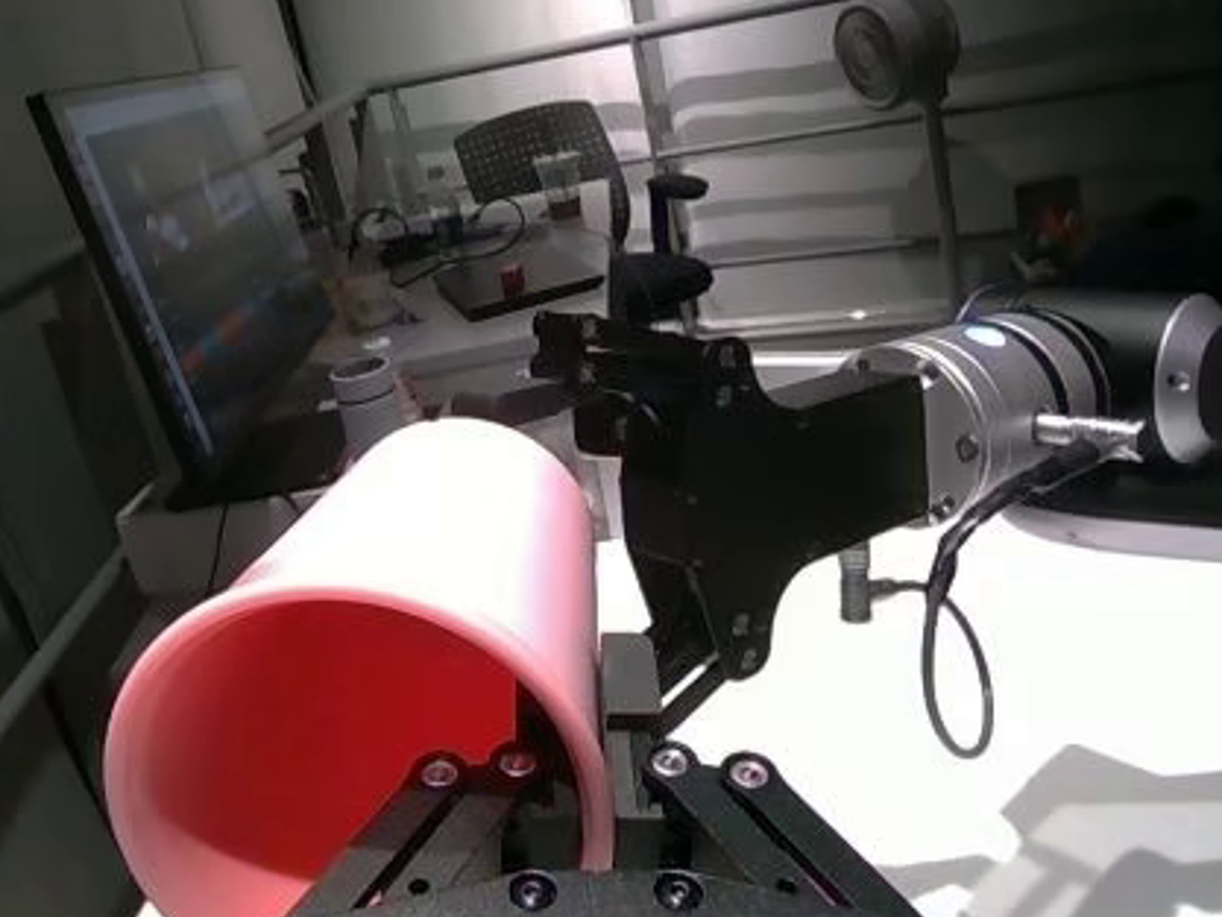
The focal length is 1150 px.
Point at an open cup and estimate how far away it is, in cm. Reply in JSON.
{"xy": [376, 669], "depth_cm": 20.3}
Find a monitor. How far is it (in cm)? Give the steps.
Pixel: (180, 244)
Endpoints: (132, 84), (266, 406)
Apparent size = sqrt((266 - 132)^2 + (406 - 84)^2) = 349 px
Real size: about 34.8 cm
Depth = focal length * real size / apparent size = 1150 * 34.8 / 349 = 114.7 cm
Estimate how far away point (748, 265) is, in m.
3.342
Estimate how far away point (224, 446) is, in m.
1.059
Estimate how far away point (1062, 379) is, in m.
0.361
